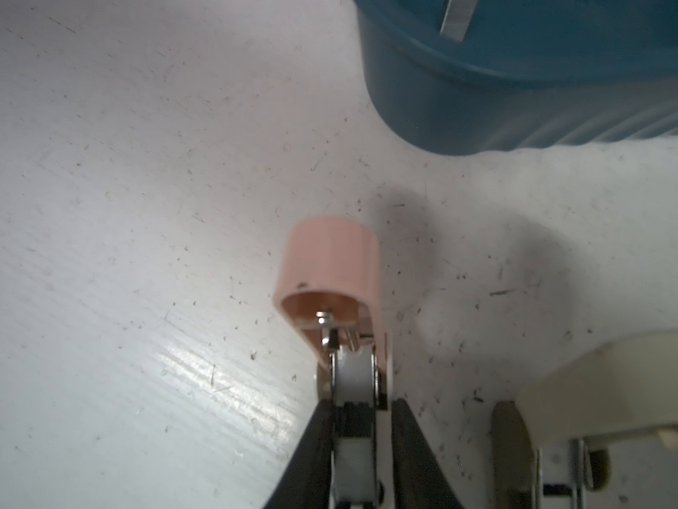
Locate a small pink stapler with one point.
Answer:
(331, 260)

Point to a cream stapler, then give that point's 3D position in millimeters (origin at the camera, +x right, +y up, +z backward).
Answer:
[643, 397], at (60, -26, -51)

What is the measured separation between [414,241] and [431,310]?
0.029 m

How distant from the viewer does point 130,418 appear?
0.412 ft

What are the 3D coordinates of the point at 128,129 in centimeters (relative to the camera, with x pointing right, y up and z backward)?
(-9.9, 5.6, -14.4)

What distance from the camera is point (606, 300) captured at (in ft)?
0.373

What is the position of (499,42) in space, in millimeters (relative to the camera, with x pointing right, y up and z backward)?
(78, 97, -131)

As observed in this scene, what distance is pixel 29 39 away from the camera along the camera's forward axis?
0.510ft

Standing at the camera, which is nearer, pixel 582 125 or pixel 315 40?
pixel 582 125

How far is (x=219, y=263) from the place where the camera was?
0.131m

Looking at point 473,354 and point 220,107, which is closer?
point 473,354

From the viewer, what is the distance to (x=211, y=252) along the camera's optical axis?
132 millimetres

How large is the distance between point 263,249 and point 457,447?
0.365 ft

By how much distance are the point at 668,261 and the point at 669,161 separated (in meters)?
0.045

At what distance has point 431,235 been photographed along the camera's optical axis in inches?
4.89

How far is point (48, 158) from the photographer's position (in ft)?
0.477

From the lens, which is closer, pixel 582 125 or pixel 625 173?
pixel 582 125

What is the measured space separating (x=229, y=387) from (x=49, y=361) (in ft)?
0.255

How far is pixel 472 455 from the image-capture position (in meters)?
0.111
